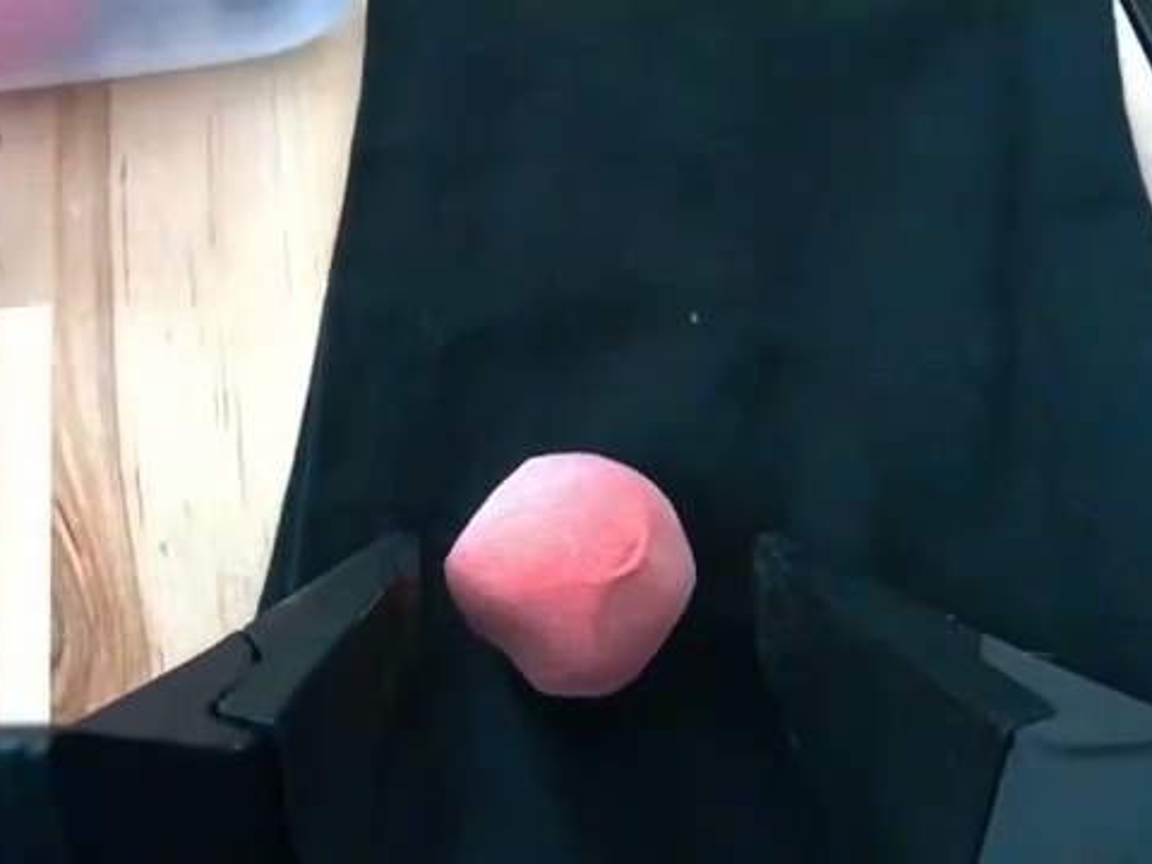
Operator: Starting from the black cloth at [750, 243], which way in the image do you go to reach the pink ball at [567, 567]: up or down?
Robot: Down
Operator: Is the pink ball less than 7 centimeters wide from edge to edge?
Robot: Yes
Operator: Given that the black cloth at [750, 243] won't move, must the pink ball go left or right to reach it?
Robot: Right
